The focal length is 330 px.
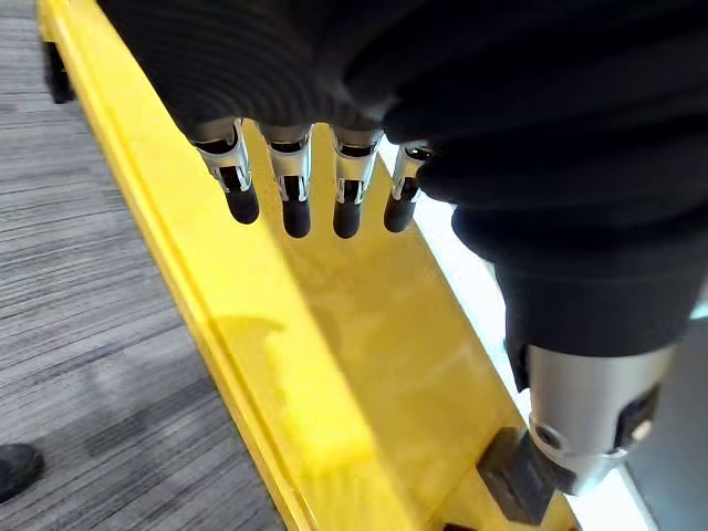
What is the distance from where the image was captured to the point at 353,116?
0.264 feet

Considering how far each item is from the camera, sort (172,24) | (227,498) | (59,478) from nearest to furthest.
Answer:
(172,24) → (59,478) → (227,498)

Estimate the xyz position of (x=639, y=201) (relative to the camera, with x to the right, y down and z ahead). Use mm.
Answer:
(38, -10, 45)

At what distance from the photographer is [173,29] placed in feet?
0.18

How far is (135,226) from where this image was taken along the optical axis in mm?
586

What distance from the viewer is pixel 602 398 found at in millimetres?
69

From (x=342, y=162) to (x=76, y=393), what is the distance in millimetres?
562

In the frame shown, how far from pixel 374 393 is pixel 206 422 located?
11.27 inches

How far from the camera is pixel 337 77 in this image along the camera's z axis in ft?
0.21

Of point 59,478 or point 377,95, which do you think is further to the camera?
point 59,478

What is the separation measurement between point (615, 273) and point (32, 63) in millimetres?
915

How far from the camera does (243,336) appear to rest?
425 mm

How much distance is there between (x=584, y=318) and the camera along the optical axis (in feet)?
0.20

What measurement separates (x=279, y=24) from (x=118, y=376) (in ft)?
1.98

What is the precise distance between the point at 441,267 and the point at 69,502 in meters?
0.69

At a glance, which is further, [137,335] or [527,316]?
[137,335]

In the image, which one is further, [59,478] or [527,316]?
[59,478]

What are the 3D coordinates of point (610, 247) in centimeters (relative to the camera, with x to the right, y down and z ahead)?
(3.6, -0.4, 4.8)

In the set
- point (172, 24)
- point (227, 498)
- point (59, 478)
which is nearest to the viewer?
point (172, 24)

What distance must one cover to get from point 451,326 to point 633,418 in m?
0.58

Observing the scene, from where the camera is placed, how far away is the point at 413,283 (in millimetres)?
619

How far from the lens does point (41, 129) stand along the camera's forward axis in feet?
1.83

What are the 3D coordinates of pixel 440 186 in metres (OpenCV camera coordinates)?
(0.015, -0.017, 0.062)
